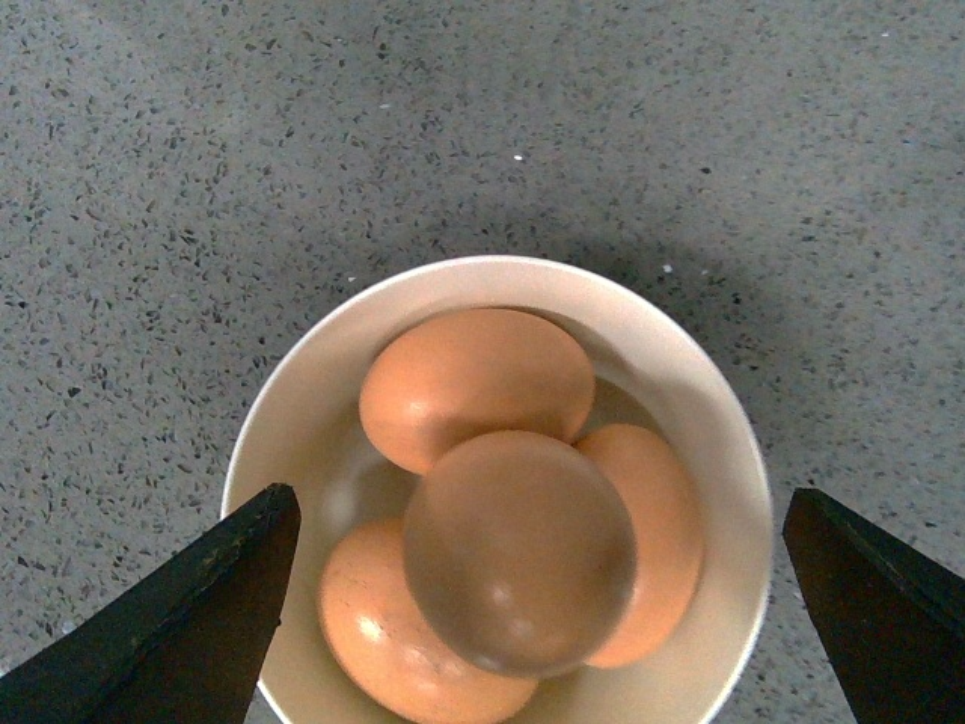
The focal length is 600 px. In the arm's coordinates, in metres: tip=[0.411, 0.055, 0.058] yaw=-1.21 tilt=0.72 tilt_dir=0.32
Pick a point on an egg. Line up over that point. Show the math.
Egg: at (471, 373)
Where the gripper would land: (530, 504)
Error right in the image ≈ -0.010 m
Error up in the image ≈ 0.027 m
Image right, in the arm's axes = (cos(yaw), sin(yaw)) = (cos(-1.21), sin(-1.21)) = (0.353, -0.936)
Image up, in the arm's axes = (-sin(yaw), cos(yaw)) = (0.936, 0.353)
Move = error right · image right + error up · image up = -0.010 · (0.353, -0.936) + 0.027 · (0.936, 0.353) = (0.022, 0.019) m
Target = tip + move = (0.411, 0.055) + (0.022, 0.019) = (0.433, 0.074) m
Distance to move = √(0.022² + 0.019²) = 0.029 m
Already lined up (within 0.02 m)? 0.029 ≥ 0.02, so no
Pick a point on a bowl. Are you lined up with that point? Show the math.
Bowl: at (303, 441)
Where the gripper would land: (530, 504)
Error right in the image ≈ -0.049 m
Error up in the image ≈ 0.013 m
Image right, in the arm's axes = (cos(yaw), sin(yaw)) = (cos(-1.21), sin(-1.21)) = (0.353, -0.936)
Image up, in the arm's axes = (-sin(yaw), cos(yaw)) = (0.936, 0.353)
Move = error right · image right + error up · image up = -0.049 · (0.353, -0.936) + 0.013 · (0.936, 0.353) = (-0.005, 0.050) m
Target = tip + move = (0.411, 0.055) + (-0.005, 0.050) = (0.406, 0.105) m
Distance to move = √((-0.005)² + 0.050²) = 0.050 m
Lined up (within 0.02 m)? 0.050 ≥ 0.02, so no
